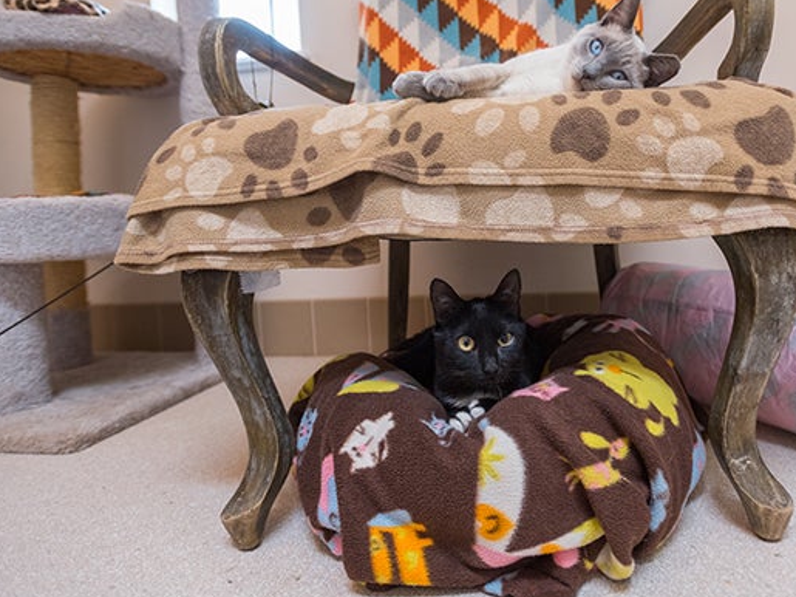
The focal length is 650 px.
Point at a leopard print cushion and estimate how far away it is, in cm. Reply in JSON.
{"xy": [50, 2], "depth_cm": 102.9}
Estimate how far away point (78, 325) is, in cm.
124.3
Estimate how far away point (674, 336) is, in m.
0.906
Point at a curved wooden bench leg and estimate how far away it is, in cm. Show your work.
Location: (755, 362)
Endpoints: (755, 532), (764, 229)
Apparent span = √((764 - 755)² + (532 - 229)²) = 303 px
Actual span ≈ 27.9 cm
Depth = focal length × actual span / apparent span = 650 × 27.9 / 303 = 59.9 cm
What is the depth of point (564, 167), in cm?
54.0
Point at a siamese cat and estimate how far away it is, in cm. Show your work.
Location: (557, 65)
Endpoints: (396, 93), (674, 56)
Apparent span = √((674 - 396)² + (93 - 56)²) = 280 px
Actual span ≈ 32.1 cm
Depth = focal length × actual span / apparent span = 650 × 32.1 / 280 = 74.5 cm
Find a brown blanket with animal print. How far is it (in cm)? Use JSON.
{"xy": [475, 178], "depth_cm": 54.6}
